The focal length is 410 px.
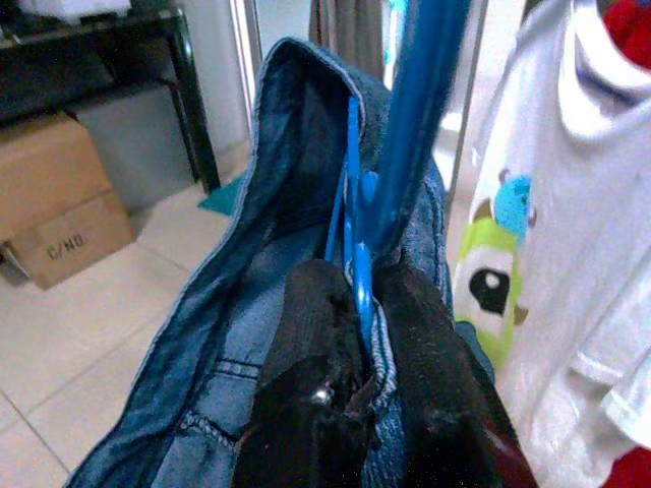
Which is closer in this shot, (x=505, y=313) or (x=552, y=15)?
(x=552, y=15)

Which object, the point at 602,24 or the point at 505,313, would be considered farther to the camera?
the point at 505,313

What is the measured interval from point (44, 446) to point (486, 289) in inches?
38.75

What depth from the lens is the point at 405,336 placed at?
0.228 feet

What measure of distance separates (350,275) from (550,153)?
0.440 m

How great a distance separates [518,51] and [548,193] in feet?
0.518

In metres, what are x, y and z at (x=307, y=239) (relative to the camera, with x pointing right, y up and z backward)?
(-0.007, 0.000, -0.175)

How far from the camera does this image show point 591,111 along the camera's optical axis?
1.237 ft

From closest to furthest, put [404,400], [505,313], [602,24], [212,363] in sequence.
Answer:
[404,400] < [212,363] < [602,24] < [505,313]

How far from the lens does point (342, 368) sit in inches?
2.50

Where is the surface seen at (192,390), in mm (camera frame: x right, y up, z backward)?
(-54, -63, -166)

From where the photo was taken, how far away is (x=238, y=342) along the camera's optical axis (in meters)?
0.169

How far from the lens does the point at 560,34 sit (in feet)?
1.285

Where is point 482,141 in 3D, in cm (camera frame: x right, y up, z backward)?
(20.3, 12.5, -52.1)

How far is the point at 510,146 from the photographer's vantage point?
0.482 m

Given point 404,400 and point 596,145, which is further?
point 596,145

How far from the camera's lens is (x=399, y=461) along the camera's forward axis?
0.066 metres

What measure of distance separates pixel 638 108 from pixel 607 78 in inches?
1.66

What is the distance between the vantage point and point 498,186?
514 mm

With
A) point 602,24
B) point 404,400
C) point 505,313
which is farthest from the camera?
point 505,313

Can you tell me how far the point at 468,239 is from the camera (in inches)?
22.93

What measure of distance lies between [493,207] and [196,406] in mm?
470
